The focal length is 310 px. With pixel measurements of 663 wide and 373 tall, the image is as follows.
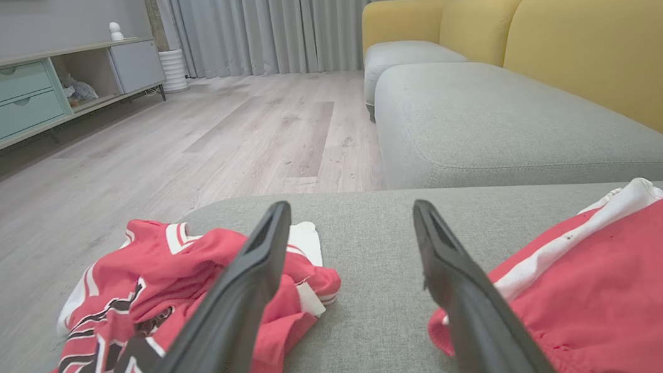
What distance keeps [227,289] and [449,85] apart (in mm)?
1029

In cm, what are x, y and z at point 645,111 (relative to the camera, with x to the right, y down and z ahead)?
(76.1, -18.4, 66.9)

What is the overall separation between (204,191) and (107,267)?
38.99 inches

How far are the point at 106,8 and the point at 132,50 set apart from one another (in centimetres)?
58.5

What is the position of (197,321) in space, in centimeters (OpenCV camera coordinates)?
(-2.7, 2.7, 6.3)

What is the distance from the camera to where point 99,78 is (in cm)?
218.9

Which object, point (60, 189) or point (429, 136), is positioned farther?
point (60, 189)

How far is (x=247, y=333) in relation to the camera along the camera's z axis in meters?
0.068

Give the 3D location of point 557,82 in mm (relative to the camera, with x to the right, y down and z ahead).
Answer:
(790, -364, 1007)

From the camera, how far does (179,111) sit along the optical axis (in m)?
2.385

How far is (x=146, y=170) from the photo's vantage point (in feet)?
4.809

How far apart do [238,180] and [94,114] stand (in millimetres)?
1942

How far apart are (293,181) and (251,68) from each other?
283.0 centimetres

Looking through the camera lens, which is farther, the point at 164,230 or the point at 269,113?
the point at 269,113

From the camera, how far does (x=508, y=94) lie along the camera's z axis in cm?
81.1

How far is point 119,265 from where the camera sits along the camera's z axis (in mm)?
298

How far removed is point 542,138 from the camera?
0.563m

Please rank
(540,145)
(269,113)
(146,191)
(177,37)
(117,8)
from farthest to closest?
(177,37) → (117,8) → (269,113) → (146,191) → (540,145)

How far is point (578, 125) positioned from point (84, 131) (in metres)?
2.623

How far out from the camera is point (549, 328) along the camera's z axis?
0.170 meters

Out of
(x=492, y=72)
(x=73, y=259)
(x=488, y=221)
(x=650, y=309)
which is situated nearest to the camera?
(x=650, y=309)

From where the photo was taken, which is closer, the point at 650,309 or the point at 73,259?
the point at 650,309

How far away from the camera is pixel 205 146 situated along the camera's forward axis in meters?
1.674
